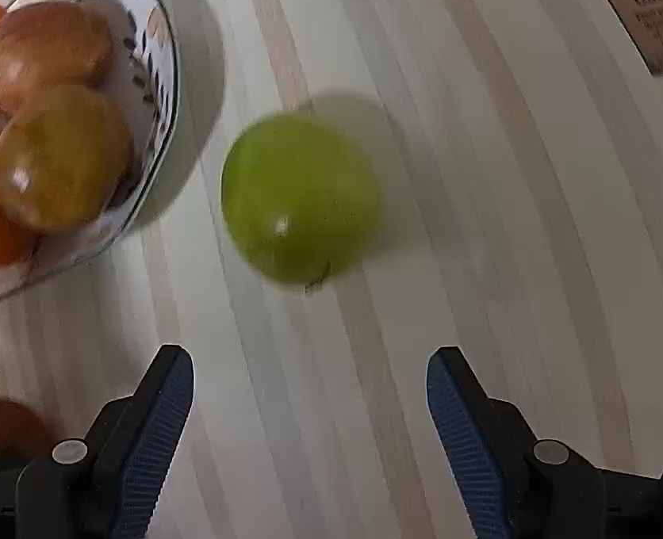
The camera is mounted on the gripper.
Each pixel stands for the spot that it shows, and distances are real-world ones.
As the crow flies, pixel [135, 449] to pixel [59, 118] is 146 millimeters.
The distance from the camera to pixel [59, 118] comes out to 165 millimeters.
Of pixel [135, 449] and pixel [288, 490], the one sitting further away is pixel [288, 490].
